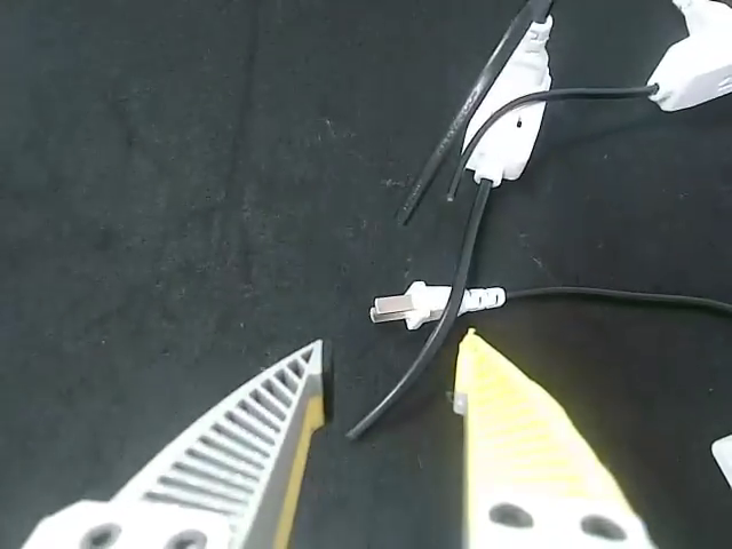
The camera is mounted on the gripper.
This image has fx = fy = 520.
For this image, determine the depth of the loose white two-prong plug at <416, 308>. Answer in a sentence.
The camera is 19.7 cm from the loose white two-prong plug at <416, 308>.
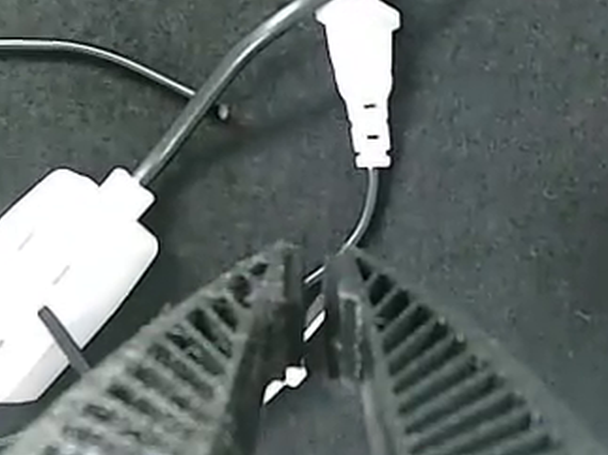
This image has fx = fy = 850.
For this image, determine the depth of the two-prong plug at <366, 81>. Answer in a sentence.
The camera is 19.2 cm from the two-prong plug at <366, 81>.
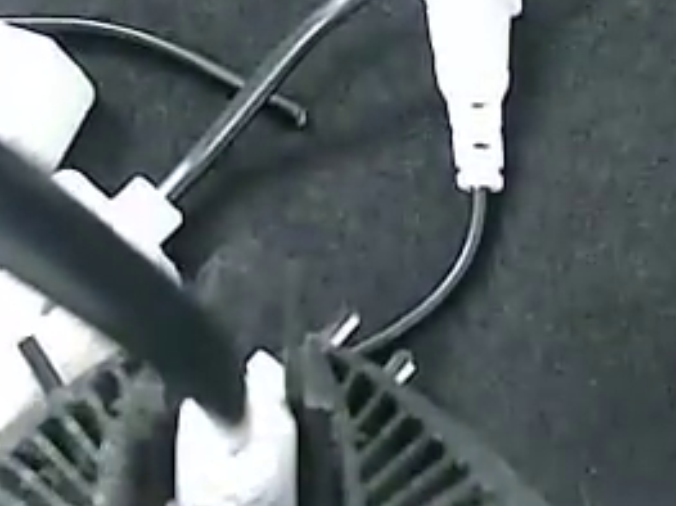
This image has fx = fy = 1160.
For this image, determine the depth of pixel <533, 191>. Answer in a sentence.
The camera is 20.0 cm from pixel <533, 191>.
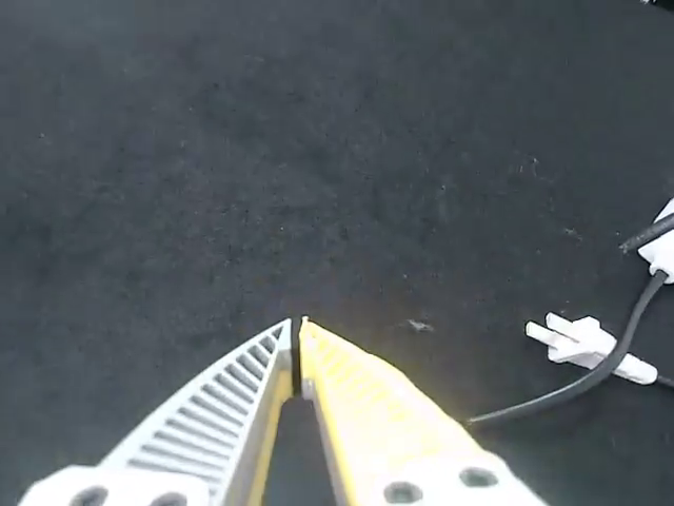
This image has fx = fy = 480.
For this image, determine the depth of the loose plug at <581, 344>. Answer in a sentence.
The camera is 18.5 cm from the loose plug at <581, 344>.
